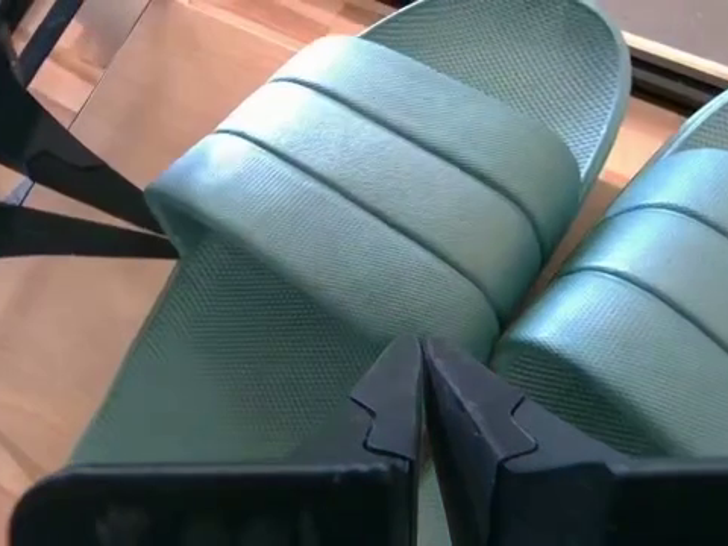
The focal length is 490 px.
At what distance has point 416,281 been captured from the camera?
0.13 m

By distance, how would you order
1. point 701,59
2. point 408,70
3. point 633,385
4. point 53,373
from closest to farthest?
point 633,385 < point 408,70 < point 701,59 < point 53,373

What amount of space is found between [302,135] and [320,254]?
39mm

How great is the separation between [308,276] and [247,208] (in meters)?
0.03

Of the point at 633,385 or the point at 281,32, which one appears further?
the point at 281,32

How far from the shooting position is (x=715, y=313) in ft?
0.38

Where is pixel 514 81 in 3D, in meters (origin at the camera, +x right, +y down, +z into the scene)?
(0.051, -0.065, 0.164)

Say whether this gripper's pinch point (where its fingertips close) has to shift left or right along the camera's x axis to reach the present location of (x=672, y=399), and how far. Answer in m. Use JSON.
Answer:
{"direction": "right", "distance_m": 0.055}

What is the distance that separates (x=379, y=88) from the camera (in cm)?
15.4

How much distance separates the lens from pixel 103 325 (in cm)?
37.4

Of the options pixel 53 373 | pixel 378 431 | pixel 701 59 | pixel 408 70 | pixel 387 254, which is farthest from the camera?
pixel 53 373

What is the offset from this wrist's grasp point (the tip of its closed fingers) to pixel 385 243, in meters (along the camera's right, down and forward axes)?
(-0.009, -0.027, 0.027)

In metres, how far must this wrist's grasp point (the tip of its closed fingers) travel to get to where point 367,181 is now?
0.06

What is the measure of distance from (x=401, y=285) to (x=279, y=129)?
0.06m

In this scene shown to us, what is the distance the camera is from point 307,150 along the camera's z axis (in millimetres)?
147

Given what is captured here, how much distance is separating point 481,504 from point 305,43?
1.274 feet

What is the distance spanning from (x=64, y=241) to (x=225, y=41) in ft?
1.00

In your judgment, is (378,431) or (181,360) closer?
(378,431)

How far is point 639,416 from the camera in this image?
0.351 ft

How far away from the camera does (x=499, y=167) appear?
0.463 ft

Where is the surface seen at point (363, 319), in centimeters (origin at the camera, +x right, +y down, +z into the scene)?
(0.0, 1.2, 13.0)

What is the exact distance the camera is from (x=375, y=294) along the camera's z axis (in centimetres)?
13.1

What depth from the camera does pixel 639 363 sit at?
0.11 metres

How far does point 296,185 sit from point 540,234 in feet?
0.24

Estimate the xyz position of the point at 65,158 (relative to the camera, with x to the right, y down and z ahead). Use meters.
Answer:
(-0.092, -0.036, 0.156)

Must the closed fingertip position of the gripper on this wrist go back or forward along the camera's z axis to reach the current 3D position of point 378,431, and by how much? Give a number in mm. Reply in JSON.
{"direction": "back", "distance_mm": 45}

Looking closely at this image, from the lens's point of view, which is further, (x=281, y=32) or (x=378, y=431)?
(x=281, y=32)
